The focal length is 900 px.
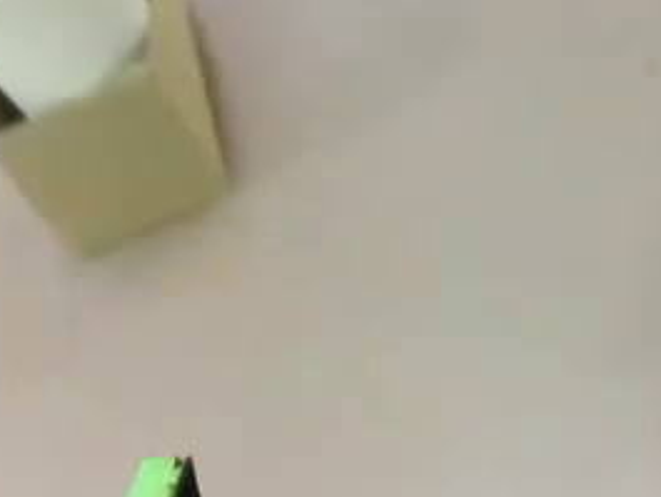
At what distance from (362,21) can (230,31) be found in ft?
0.255

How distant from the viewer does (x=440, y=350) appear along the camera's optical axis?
35.2 cm

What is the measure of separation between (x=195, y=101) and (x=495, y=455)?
0.704 feet

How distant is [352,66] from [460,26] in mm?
58

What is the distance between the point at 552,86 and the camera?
0.409 meters

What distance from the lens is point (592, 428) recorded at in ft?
1.037

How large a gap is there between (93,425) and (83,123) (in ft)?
0.424

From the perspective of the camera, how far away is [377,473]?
33.2cm

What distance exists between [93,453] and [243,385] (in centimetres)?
7.3

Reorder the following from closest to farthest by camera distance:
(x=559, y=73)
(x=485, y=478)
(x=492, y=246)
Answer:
(x=485, y=478), (x=492, y=246), (x=559, y=73)

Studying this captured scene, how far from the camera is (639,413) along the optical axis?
31.3 cm

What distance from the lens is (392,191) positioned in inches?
15.87

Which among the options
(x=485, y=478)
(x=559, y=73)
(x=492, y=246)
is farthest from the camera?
(x=559, y=73)

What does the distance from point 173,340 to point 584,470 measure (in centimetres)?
18.5

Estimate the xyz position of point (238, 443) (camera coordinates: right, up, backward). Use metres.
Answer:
(-0.037, -0.078, -0.357)

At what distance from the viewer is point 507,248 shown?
1.210ft

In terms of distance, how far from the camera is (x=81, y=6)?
0.330 metres

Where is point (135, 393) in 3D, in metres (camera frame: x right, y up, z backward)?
(-0.085, -0.062, -0.385)

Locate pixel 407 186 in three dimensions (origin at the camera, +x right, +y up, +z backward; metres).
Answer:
(0.034, 0.028, -0.402)

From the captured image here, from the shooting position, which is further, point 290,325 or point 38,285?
point 38,285

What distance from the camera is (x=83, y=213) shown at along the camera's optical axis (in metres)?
0.411

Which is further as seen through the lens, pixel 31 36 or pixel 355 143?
pixel 355 143
